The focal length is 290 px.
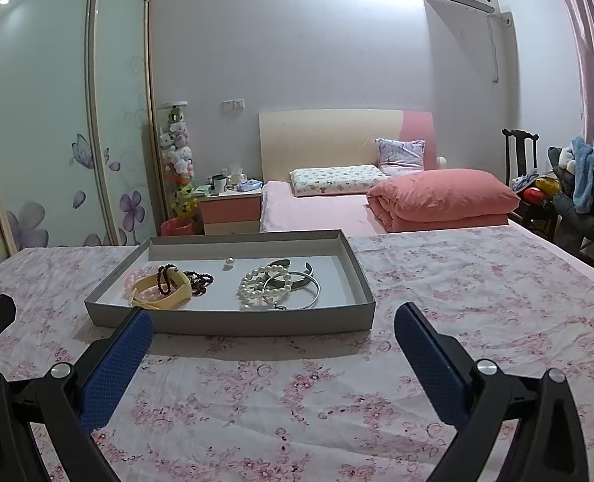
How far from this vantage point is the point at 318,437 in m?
0.17

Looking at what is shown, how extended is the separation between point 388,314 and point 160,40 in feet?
8.39

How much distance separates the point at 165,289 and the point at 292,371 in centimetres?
20.8

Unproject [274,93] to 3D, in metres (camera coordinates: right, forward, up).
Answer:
(-0.161, 2.044, 1.138)

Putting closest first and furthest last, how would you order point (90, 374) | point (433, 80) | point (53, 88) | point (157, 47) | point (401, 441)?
point (90, 374), point (401, 441), point (53, 88), point (157, 47), point (433, 80)

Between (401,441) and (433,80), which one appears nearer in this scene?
(401,441)

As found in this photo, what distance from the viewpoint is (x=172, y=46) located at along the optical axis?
181.5 centimetres

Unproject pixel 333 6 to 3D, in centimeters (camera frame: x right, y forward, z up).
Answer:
(34.2, 179.0, 188.2)

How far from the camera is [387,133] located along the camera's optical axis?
84.28 inches

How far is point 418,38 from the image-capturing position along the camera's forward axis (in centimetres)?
191.4

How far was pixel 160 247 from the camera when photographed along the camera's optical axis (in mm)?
452

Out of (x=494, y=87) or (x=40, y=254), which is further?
(x=494, y=87)

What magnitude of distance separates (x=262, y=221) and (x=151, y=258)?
1.18 m

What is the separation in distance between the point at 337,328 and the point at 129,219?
1.82m

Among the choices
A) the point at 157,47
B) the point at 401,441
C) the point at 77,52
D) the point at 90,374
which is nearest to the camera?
the point at 90,374

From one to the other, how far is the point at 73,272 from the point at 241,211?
1.64 metres

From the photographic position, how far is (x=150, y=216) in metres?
2.04

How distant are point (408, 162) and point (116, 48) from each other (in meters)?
2.28

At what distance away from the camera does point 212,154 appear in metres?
2.18

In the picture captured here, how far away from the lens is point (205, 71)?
75.81 inches

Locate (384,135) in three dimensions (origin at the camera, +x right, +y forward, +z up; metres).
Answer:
(0.707, 2.144, 0.824)

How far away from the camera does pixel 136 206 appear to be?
178.9 cm

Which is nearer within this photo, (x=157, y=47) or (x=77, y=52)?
(x=77, y=52)
